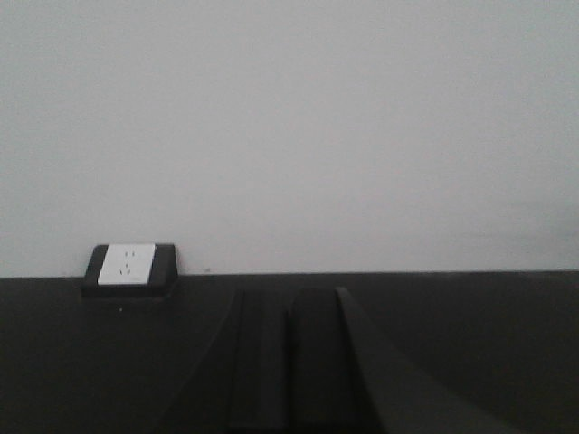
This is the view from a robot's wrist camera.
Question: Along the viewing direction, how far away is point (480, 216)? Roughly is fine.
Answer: 0.83 meters

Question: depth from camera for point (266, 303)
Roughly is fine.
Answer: 0.11 meters

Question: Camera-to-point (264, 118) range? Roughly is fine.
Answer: 0.79 meters

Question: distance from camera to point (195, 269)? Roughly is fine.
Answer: 0.86 meters

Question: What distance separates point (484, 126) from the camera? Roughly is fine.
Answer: 0.79 meters

